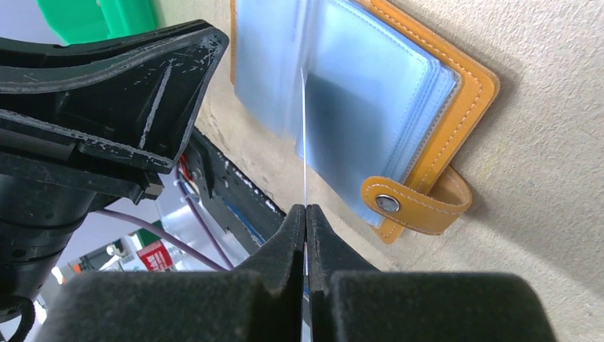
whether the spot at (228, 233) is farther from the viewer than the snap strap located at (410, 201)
yes
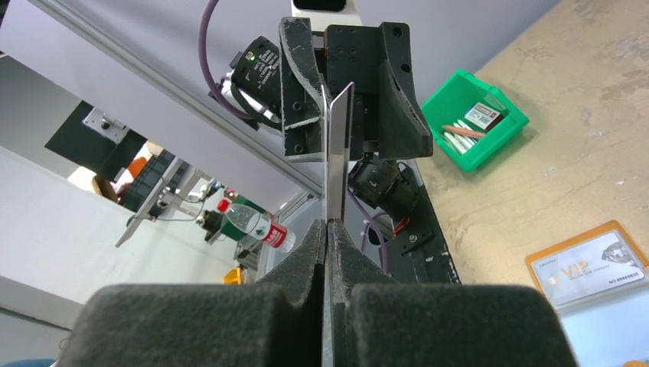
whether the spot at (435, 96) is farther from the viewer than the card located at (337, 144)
yes
